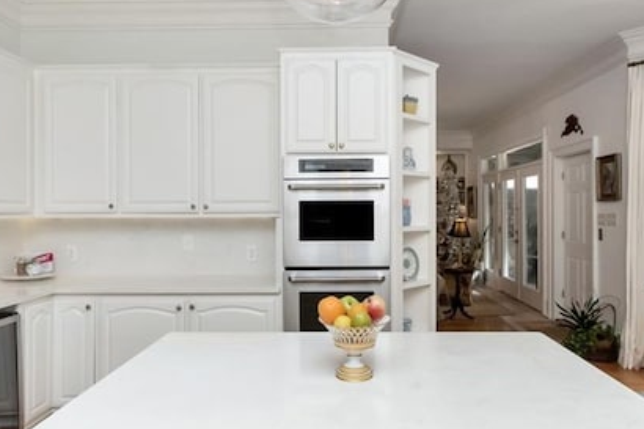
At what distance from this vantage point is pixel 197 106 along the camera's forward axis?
10.8 feet

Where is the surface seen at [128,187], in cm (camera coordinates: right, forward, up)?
(-129, 333, 18)

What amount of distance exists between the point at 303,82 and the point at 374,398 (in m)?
2.23

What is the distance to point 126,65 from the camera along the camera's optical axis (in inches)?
132

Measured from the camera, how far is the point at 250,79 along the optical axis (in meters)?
3.29

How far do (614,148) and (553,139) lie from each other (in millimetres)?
1352

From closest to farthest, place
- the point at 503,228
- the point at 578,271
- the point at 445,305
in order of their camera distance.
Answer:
the point at 578,271 → the point at 445,305 → the point at 503,228

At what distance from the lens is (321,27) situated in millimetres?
3499

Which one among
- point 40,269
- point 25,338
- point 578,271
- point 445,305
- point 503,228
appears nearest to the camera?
point 25,338

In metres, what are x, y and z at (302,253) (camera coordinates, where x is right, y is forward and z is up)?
(-0.12, 3.10, -0.24)

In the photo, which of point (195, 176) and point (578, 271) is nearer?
point (195, 176)

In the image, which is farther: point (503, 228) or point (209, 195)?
point (503, 228)

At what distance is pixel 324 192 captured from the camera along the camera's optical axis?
3.09 meters

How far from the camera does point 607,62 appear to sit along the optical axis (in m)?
4.53

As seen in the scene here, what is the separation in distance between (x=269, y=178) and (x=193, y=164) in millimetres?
510

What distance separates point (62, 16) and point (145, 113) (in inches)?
40.1

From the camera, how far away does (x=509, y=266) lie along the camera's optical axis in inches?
308

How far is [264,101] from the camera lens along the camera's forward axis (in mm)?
3288

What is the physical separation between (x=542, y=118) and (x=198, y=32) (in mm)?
4416

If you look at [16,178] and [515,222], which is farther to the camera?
[515,222]

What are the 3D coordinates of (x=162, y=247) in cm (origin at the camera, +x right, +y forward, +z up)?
(-116, 365, -24)

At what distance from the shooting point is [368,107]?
10.2ft

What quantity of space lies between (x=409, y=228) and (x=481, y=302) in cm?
454
